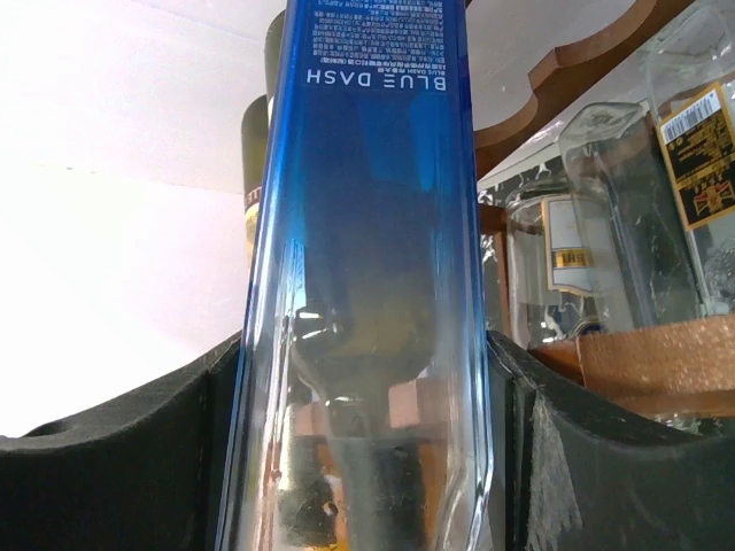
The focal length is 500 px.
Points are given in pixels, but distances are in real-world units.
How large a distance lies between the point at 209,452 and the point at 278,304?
0.037 meters

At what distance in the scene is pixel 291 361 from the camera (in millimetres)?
119

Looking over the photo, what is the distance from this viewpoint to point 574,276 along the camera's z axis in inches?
14.88

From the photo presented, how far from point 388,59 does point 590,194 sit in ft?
0.958

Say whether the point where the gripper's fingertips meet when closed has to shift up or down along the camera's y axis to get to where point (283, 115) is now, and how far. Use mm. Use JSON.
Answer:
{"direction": "up", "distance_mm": 64}

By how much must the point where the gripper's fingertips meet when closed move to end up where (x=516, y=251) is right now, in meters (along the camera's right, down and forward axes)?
(0.131, -0.040, 0.285)

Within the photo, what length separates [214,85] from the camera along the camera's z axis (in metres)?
0.489

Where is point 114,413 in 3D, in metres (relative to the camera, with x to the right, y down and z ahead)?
(-0.042, 0.023, 0.085)

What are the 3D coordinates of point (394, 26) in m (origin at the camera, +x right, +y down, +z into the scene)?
(0.008, -0.076, 0.152)

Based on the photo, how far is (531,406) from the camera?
0.300ft

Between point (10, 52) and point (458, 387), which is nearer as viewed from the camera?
point (458, 387)

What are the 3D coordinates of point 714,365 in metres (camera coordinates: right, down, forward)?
(0.072, 0.019, 0.098)

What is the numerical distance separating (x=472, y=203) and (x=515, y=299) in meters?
0.350

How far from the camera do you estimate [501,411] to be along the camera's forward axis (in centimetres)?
11.3

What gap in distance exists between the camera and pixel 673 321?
1.107ft

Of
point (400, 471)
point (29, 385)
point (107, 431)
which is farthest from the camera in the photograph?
point (29, 385)

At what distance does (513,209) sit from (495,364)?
34.7 cm

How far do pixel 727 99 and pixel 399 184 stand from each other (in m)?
0.237

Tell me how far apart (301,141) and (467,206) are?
0.161ft

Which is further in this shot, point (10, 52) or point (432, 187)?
point (10, 52)

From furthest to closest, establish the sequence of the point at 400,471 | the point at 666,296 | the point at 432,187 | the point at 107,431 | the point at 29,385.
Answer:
the point at 29,385
the point at 666,296
the point at 432,187
the point at 400,471
the point at 107,431

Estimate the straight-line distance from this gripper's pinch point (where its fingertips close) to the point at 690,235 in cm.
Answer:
23.9

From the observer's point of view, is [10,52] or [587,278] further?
[10,52]

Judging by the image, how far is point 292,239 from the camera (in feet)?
0.423

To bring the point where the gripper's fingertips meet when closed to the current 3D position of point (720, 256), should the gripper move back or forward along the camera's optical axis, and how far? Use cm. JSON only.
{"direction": "forward", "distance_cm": 11.4}

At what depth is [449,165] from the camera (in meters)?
0.135

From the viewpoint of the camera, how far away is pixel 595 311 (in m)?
0.367
